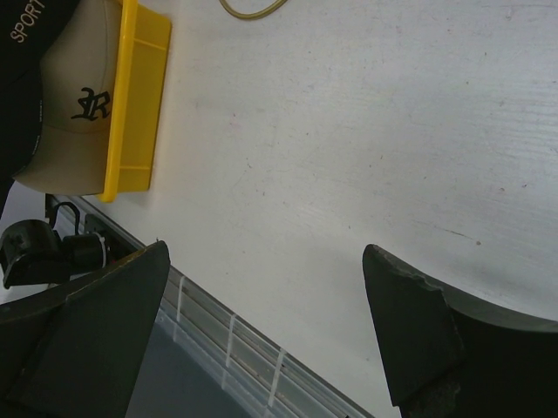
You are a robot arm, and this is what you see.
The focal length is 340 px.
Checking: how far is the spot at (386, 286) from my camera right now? 5 inches
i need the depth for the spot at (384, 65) 9 inches
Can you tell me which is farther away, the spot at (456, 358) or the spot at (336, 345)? the spot at (336, 345)
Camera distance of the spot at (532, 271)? 7 inches
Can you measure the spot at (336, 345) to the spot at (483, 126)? 8 inches
